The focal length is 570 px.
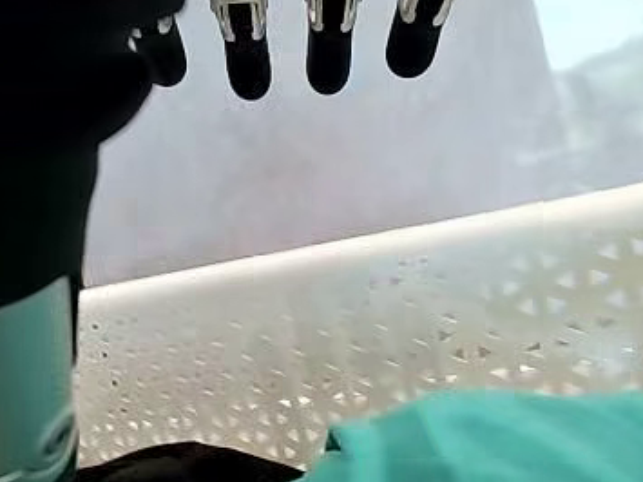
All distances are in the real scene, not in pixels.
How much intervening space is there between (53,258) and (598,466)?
127 millimetres

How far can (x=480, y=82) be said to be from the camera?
483 mm

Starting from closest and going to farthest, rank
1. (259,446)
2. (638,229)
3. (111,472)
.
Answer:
(111,472), (638,229), (259,446)

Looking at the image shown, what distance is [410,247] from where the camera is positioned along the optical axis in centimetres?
30.8

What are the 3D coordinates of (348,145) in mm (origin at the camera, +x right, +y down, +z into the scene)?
(24, -85, 509)

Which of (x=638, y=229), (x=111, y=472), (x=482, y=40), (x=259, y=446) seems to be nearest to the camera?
(x=111, y=472)

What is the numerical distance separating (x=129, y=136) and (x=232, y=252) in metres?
0.154

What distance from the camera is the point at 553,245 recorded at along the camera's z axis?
0.284 m

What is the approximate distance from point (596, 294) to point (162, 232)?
0.394 meters

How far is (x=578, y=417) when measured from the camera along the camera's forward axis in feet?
0.496

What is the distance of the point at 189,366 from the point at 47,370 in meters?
0.293

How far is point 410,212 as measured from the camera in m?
0.503

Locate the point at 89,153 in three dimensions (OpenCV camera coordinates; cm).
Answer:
(-2.7, -1.0, 6.5)

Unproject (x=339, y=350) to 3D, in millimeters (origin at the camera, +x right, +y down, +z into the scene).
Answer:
(10, 62, 326)

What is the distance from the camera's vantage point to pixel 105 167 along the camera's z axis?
1.818 ft

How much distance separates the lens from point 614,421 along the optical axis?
0.152 metres

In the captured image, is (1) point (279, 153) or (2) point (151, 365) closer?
(2) point (151, 365)

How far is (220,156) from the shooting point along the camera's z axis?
532 millimetres

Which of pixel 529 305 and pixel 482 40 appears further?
pixel 482 40

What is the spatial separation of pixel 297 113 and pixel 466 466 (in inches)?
16.46

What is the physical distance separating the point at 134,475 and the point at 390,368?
0.195 m

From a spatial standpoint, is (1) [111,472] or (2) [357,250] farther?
(2) [357,250]

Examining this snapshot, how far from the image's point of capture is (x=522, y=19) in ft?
1.552
